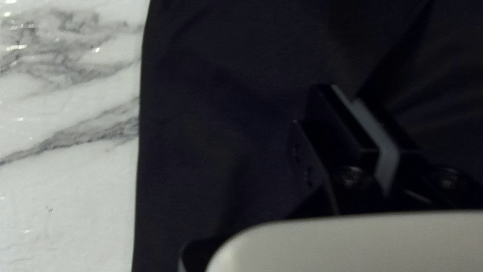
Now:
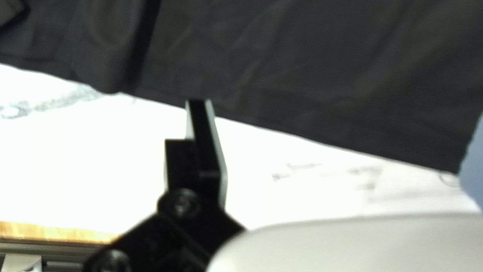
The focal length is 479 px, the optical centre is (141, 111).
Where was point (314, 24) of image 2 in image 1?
out of view
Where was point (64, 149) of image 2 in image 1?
out of view
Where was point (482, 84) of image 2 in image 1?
out of view
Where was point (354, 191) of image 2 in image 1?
out of view
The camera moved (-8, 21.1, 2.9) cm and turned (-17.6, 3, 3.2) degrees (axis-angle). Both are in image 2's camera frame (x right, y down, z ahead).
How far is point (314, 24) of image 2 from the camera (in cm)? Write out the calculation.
In image 1: out of view, so can't triangulate
Estimated depth ≈ 30.8 cm
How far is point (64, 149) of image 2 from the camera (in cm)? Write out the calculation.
In image 1: out of view, so can't triangulate
Estimated depth ≈ 36.1 cm
